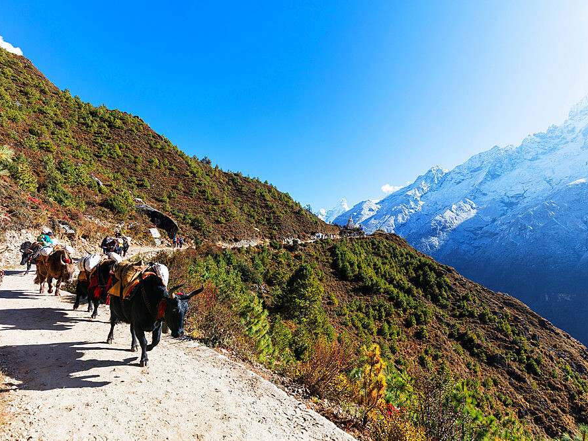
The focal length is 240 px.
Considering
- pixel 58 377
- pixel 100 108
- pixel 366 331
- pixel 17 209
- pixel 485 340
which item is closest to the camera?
pixel 58 377

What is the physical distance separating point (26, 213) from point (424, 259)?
45.3 metres

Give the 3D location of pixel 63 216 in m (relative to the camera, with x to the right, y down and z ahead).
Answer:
(-14.68, -0.24, 16.39)

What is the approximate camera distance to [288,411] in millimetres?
3845

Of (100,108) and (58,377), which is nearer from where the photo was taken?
(58,377)

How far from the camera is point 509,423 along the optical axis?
20.4 feet

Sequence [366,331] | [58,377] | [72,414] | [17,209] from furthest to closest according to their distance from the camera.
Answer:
[366,331]
[17,209]
[58,377]
[72,414]

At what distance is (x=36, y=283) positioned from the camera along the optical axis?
28.7 feet

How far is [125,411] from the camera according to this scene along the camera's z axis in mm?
3495

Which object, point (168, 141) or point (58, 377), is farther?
point (168, 141)

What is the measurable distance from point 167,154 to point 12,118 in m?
17.4

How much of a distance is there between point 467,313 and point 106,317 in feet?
122

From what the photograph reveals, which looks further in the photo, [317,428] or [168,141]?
[168,141]

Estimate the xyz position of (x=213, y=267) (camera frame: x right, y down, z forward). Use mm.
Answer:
(-4102, 2431, 12721)

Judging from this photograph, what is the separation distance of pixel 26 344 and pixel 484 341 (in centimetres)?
3577

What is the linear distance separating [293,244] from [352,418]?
2815cm

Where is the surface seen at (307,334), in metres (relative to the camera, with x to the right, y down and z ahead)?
(0.57, 4.43, 9.38)

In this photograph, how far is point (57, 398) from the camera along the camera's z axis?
3547mm

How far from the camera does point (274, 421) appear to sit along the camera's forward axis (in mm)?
3602

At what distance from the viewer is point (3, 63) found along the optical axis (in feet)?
106

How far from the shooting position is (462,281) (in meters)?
38.5

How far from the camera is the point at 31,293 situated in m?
8.37

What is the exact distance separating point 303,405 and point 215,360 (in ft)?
6.78
